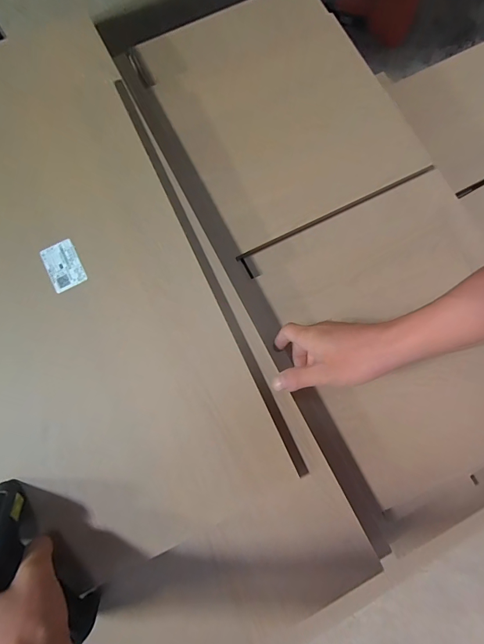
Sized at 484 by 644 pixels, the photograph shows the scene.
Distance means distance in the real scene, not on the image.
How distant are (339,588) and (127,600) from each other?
0.23 metres

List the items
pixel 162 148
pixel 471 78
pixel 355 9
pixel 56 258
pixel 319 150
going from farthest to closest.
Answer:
pixel 355 9
pixel 471 78
pixel 319 150
pixel 162 148
pixel 56 258

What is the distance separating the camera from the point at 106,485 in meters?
0.37

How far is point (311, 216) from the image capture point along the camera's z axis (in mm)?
511

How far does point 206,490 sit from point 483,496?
1.392 feet

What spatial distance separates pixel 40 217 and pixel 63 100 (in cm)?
18.7

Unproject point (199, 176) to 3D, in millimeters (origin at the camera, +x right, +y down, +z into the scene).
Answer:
(-65, -225, 510)

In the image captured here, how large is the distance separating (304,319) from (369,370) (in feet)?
0.55

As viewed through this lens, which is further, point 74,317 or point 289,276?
point 289,276

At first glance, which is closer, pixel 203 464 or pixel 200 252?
pixel 203 464

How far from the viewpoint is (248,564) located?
1.227ft

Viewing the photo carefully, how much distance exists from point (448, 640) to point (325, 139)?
1.24 metres

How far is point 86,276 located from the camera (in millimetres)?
409

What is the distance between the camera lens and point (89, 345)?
39.0cm

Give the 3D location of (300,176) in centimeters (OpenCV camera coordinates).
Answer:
(9.4, -23.2, 52.6)

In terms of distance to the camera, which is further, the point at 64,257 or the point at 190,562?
the point at 64,257

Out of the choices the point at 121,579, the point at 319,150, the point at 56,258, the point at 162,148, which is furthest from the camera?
the point at 319,150

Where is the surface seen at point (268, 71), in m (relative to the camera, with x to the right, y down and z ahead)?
(0.045, -0.431, 0.564)

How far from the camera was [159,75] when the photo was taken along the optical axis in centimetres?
55.1

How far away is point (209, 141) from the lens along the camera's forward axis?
0.53 metres

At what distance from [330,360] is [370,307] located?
0.18 meters

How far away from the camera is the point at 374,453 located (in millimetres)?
459

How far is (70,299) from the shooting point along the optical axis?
400 millimetres
